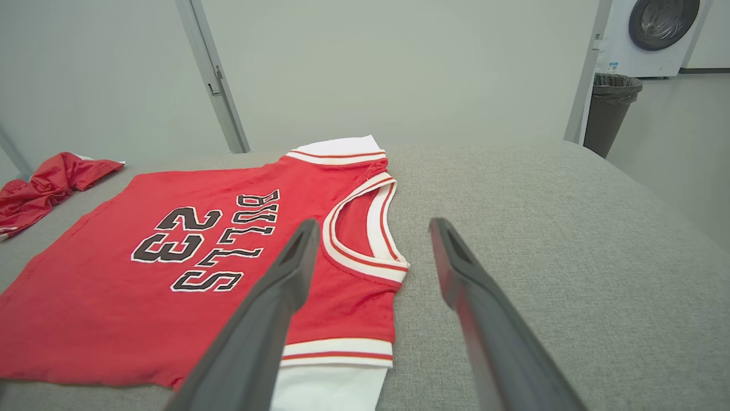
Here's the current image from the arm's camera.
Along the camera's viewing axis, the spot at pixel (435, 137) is 78.7cm out.
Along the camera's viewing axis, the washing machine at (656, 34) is 128.7cm out.
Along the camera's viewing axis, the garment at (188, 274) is 27.4cm out.
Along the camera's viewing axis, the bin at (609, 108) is 92.6cm out.
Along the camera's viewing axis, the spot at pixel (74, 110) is 84.2cm out.
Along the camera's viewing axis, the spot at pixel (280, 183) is 37.3cm out.
